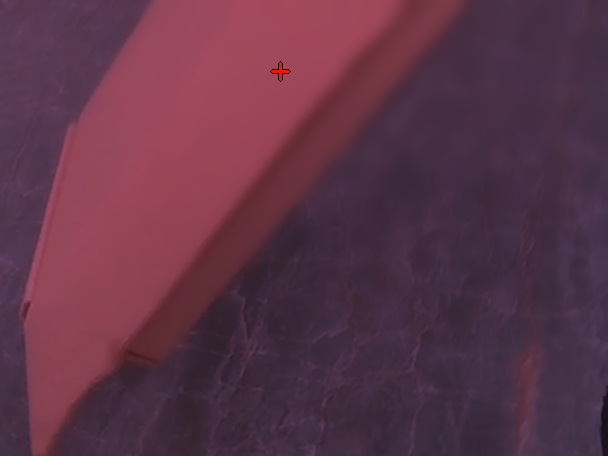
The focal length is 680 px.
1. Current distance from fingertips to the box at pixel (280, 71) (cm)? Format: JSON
{"estimate_cm": 5.4}
